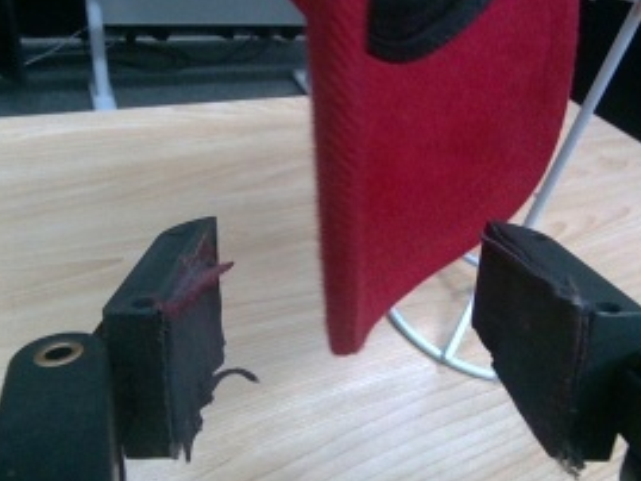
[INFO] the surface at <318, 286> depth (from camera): 0.33 m
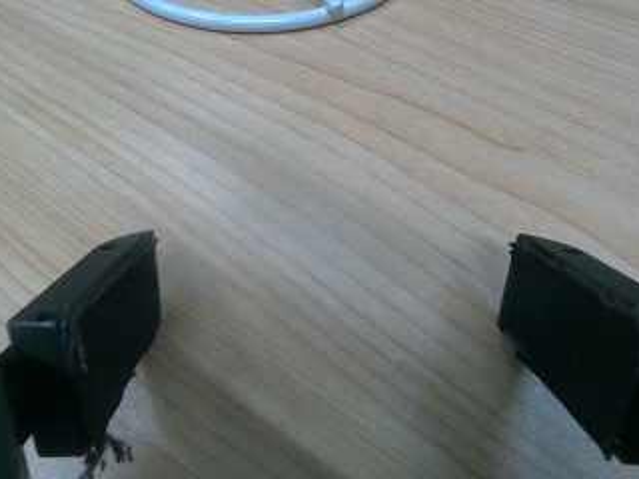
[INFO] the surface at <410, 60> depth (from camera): 0.15 m
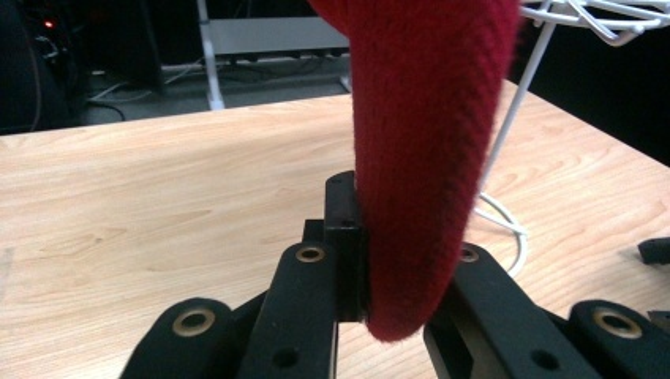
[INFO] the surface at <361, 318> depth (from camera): 0.09 m
